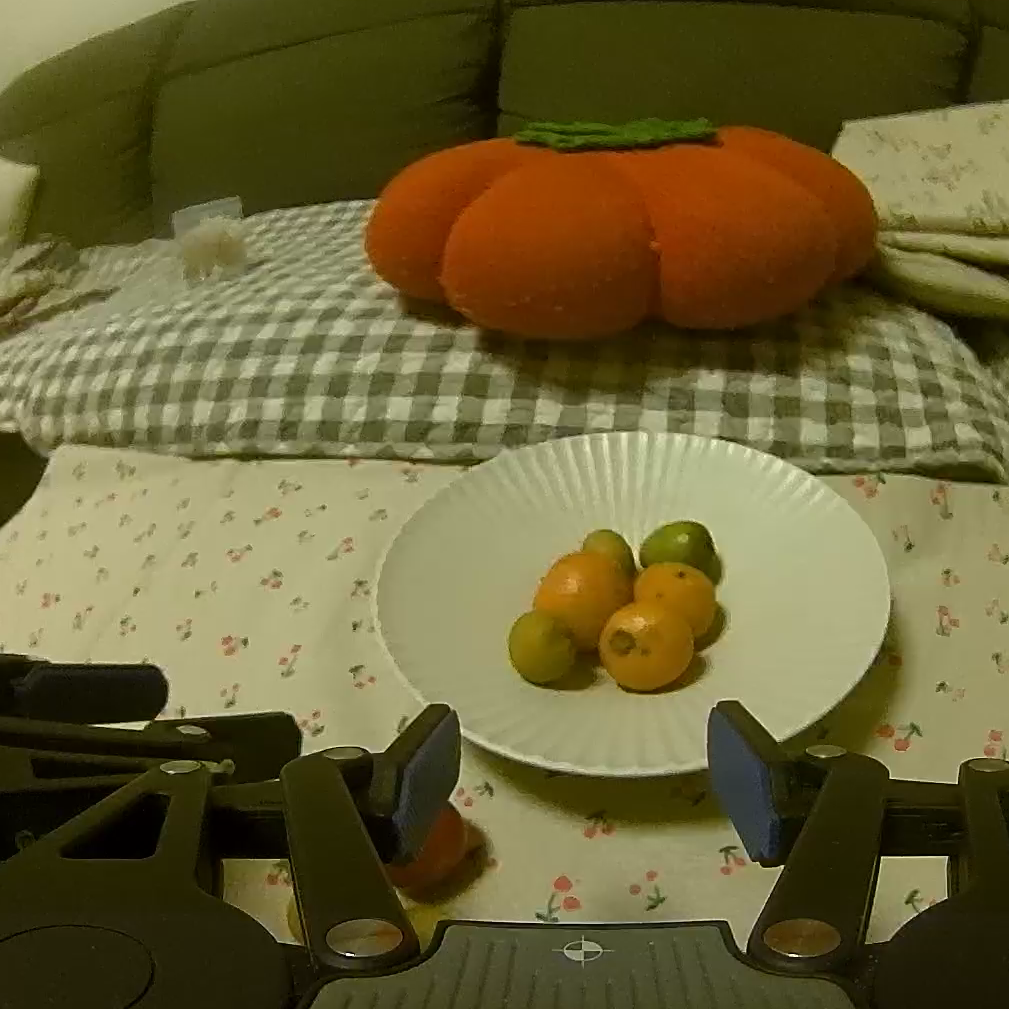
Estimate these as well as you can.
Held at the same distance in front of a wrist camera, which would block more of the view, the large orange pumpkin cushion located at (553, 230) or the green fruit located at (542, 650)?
The large orange pumpkin cushion.
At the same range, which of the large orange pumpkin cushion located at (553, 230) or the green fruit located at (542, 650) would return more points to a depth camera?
The large orange pumpkin cushion.
